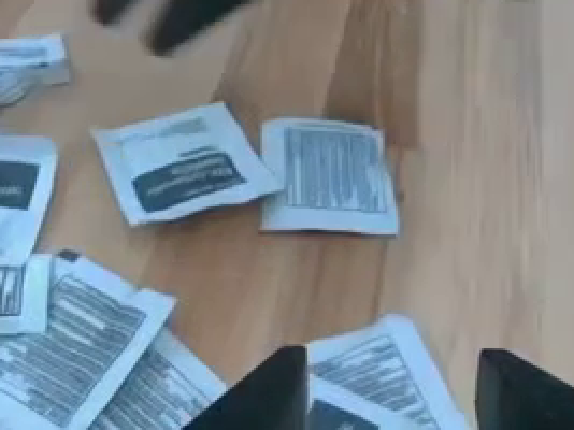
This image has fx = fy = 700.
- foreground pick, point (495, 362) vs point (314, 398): point (495, 362)
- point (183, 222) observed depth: 24.1 cm
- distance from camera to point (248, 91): 28.2 cm
